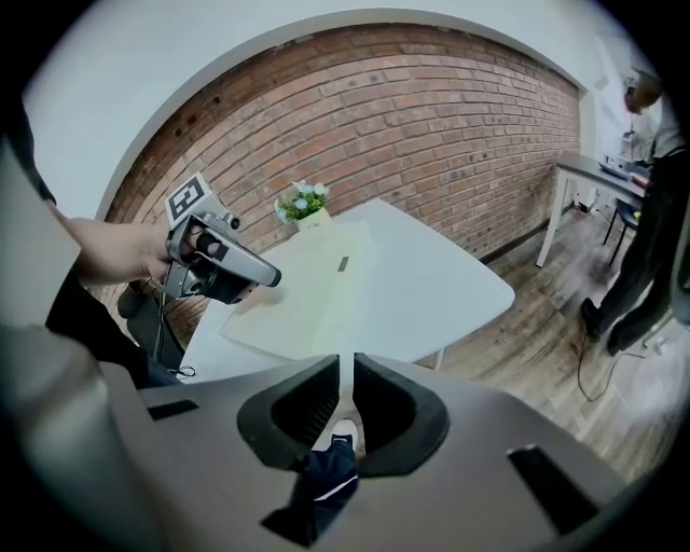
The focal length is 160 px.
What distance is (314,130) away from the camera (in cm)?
45.8

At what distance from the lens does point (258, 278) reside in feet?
0.568

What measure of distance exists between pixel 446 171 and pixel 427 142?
0.169m

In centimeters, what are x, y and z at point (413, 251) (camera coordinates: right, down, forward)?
(13.6, -4.8, 31.7)

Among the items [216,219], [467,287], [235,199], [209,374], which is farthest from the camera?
[235,199]

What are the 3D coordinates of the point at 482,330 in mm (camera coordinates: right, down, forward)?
(767, 311, 740)

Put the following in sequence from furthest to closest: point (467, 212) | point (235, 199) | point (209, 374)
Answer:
point (467, 212) → point (235, 199) → point (209, 374)

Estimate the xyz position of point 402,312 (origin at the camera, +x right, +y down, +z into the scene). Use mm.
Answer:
(83, 55, 232)

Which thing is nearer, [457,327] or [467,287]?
[457,327]

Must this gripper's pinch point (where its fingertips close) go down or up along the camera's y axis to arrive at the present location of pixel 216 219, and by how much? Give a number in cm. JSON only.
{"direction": "up", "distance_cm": 12.6}

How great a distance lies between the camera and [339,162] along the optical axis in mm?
539

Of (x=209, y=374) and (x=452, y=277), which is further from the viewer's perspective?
(x=209, y=374)

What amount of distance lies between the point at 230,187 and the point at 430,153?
2.715 feet

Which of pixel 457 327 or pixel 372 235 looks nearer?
pixel 457 327

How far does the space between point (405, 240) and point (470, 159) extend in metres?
0.717

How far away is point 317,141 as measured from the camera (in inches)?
19.01

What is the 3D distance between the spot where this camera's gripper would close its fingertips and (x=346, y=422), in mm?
827

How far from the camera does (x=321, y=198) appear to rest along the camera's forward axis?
506 mm

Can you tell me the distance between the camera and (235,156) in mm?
448

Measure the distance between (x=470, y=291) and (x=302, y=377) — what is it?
24.5 centimetres

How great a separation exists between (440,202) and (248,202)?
0.859 metres

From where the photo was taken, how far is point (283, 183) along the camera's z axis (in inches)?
21.51

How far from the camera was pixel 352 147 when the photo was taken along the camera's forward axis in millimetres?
513

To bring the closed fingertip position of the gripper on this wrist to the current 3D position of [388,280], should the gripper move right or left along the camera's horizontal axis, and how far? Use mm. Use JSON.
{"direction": "right", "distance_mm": 82}

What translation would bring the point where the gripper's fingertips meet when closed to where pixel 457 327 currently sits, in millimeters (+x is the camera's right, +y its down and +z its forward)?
(150, 14, 75)

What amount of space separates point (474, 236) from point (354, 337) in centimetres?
106.8

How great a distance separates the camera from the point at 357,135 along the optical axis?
19.29 inches
